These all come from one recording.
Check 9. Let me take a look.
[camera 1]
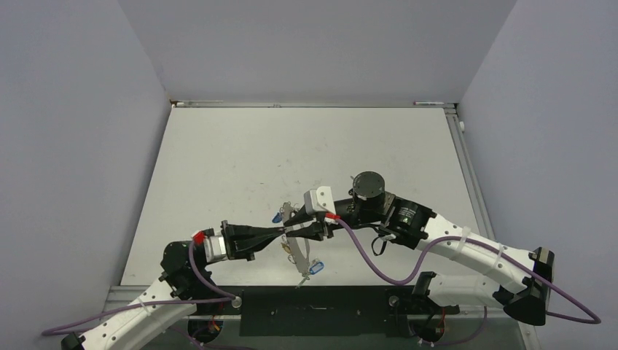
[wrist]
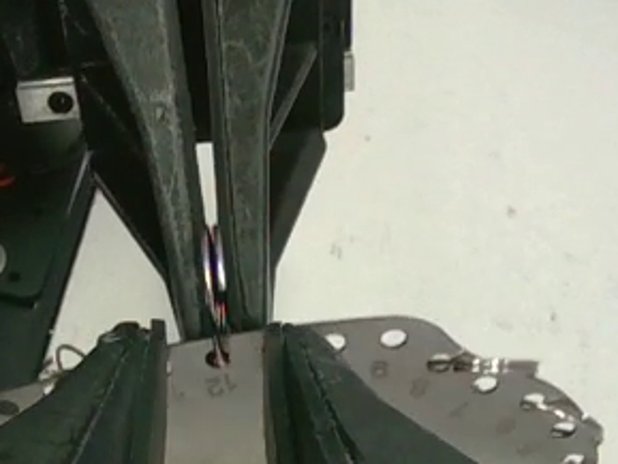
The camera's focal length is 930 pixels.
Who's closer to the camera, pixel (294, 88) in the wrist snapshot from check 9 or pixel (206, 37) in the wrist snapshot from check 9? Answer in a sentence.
Looking at pixel (294, 88) in the wrist snapshot from check 9 and pixel (206, 37) in the wrist snapshot from check 9, what sits nearer the lens is pixel (206, 37) in the wrist snapshot from check 9.
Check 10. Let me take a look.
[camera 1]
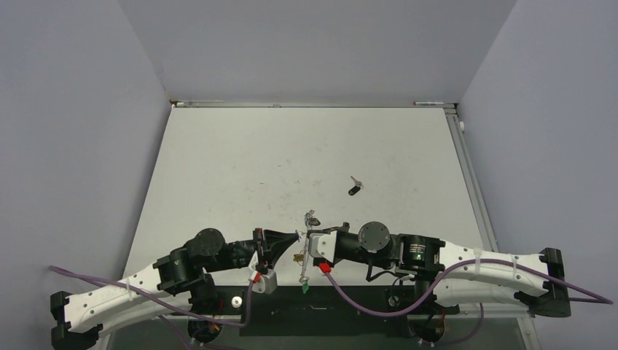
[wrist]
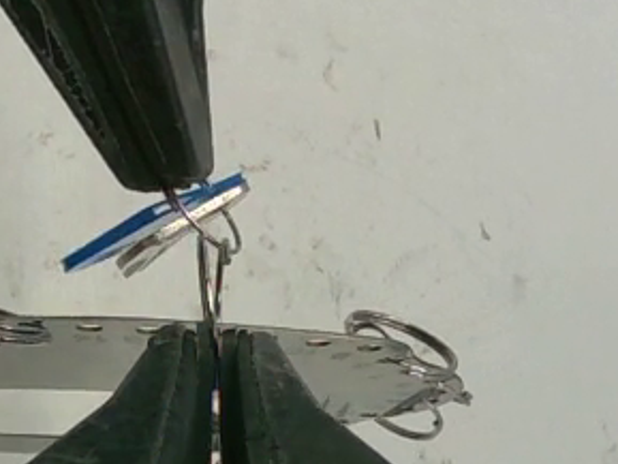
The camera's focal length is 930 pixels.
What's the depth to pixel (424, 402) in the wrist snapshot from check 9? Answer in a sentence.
The distance between the camera and pixel (424, 402) in the wrist snapshot from check 9 comes out to 15.9 centimeters.
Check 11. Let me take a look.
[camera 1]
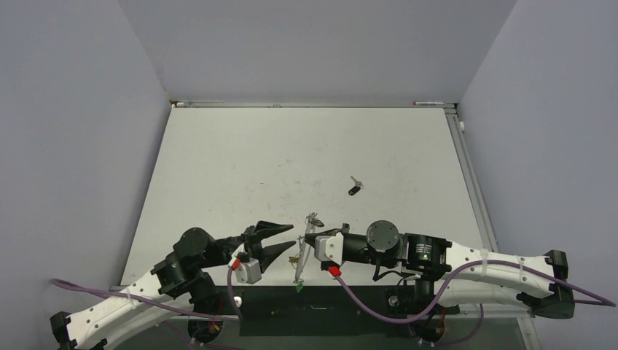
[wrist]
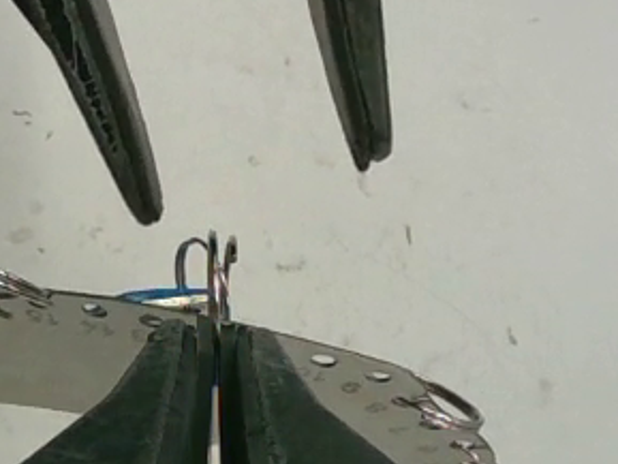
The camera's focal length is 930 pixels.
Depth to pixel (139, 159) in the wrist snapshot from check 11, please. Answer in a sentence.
The range from the camera to pixel (139, 159) in the wrist snapshot from check 11 is 14.5 centimeters.
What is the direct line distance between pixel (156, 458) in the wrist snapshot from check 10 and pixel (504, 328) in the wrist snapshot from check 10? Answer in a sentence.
Measured point to point, pixel (156, 458) in the wrist snapshot from check 10 and pixel (504, 328) in the wrist snapshot from check 10 are 47.6 centimeters apart.
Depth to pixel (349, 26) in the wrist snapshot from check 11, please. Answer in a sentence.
Pixel (349, 26) in the wrist snapshot from check 11 has a depth from the camera of 14.1 centimeters.
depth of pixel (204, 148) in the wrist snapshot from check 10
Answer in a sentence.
Pixel (204, 148) in the wrist snapshot from check 10 lies at roughly 13.8 centimeters from the camera.
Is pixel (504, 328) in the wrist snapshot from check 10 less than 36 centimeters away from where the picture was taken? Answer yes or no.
No
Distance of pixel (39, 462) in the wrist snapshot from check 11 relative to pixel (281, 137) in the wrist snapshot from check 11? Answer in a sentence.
The real-world distance between pixel (281, 137) in the wrist snapshot from check 11 and pixel (39, 462) in the wrist snapshot from check 11 is approximately 44.3 centimeters.
